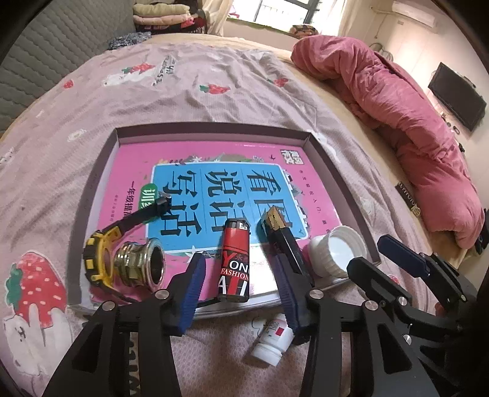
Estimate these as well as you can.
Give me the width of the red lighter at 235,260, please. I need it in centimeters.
2.2 cm or so.

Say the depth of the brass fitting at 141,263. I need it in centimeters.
The camera is 11.1 cm from the brass fitting at 141,263.

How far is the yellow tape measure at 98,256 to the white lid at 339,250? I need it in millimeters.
That's roughly 211 mm.

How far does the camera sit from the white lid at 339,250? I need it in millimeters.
That's 167 mm.

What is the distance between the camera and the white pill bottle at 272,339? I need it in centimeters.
It's about 12.6 cm away.

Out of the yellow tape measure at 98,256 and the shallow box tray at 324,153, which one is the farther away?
The shallow box tray sits farther back.

